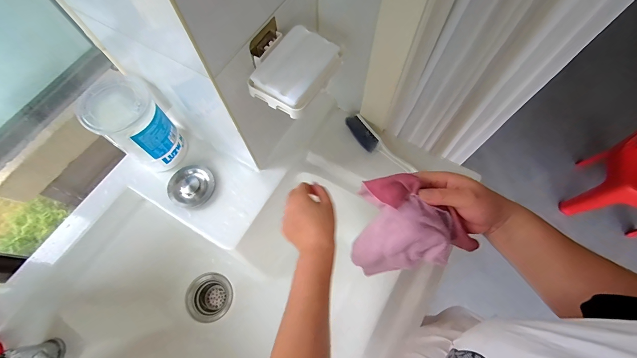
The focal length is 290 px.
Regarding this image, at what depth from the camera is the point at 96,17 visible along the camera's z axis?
1.309 ft

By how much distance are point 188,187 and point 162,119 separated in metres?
0.130

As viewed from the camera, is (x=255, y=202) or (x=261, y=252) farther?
(x=261, y=252)

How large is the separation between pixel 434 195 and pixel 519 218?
0.111 metres

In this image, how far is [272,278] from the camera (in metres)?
0.715

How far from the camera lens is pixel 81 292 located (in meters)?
0.545

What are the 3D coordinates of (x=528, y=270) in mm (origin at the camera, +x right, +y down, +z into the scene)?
(256, 112, 349)

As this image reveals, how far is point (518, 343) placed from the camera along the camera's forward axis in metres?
0.239

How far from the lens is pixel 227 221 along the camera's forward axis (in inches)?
20.50

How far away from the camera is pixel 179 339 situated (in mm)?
636

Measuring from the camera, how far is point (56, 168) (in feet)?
3.645

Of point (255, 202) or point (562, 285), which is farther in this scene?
point (255, 202)

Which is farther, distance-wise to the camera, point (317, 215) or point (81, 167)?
point (81, 167)

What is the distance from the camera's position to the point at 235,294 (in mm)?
707

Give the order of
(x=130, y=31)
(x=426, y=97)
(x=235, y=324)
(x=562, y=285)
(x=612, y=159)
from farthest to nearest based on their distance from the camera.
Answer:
(x=612, y=159), (x=426, y=97), (x=235, y=324), (x=130, y=31), (x=562, y=285)

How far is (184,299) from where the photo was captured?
0.690 meters

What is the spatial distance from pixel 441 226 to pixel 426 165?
0.286 meters

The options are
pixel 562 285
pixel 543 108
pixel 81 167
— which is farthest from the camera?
pixel 543 108

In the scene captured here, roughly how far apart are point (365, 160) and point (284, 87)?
0.339 m

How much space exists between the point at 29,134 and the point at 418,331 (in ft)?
4.540

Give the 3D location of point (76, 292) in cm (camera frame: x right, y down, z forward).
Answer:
(-45.5, 21.3, 53.8)

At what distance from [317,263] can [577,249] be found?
0.315 meters

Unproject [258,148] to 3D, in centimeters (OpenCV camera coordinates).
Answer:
(-11.5, -5.8, 54.9)
